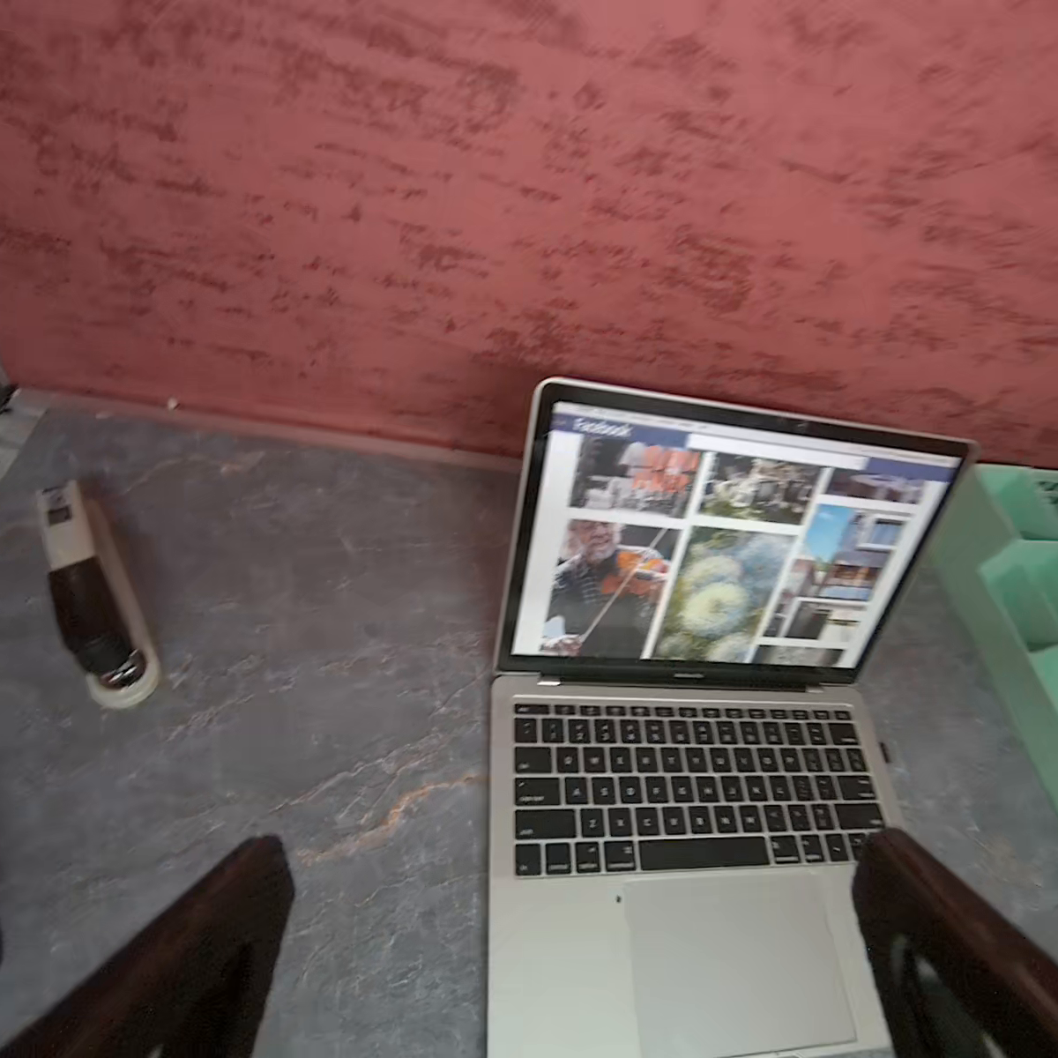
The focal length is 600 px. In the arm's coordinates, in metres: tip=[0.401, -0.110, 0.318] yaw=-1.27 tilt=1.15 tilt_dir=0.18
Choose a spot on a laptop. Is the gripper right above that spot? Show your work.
Laptop: at (723, 534)
Going straight down, the gripper lands at: (441, 977)
Gap right in the image ≈ 0.150 m
Gap up in the image ≈ 0.223 m
Image right, in the arm's axes = (cos(yaw), sin(yaw)) = (cos(-1.27), sin(-1.27)) = (0.296, -0.955)
Image up, in the arm's axes = (-sin(yaw), cos(yaw)) = (0.955, 0.296)
Move = gap right * image right + gap up * image up = 0.150 * (0.296, -0.955) + 0.223 * (0.955, 0.296) = (0.257, -0.077) m
New position = tip + move = (0.401, -0.110) + (0.257, -0.077) = (0.658, -0.187) m
Length of the move = sqrt(0.257^2 + (-0.077)^2) = 0.268 m
Lined up (within 0.02 m)? 0.268 >= 0.02, so no
